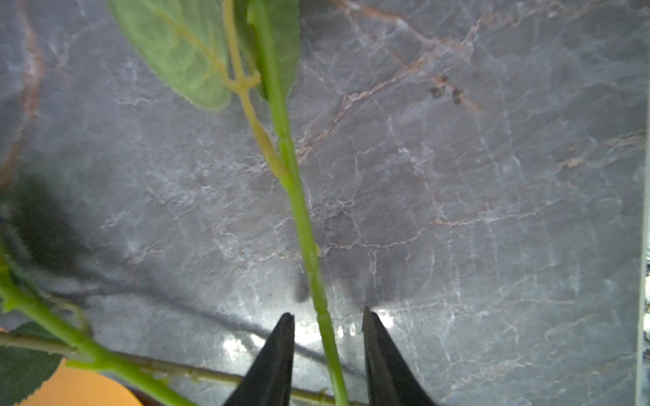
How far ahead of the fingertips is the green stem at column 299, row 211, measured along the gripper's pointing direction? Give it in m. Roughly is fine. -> 0.02
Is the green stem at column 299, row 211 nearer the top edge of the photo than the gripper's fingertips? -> yes
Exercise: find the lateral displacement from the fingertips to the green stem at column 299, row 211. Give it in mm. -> left: 11
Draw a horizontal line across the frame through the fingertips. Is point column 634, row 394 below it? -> yes
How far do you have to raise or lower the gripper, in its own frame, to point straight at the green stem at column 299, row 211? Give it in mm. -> up: 39
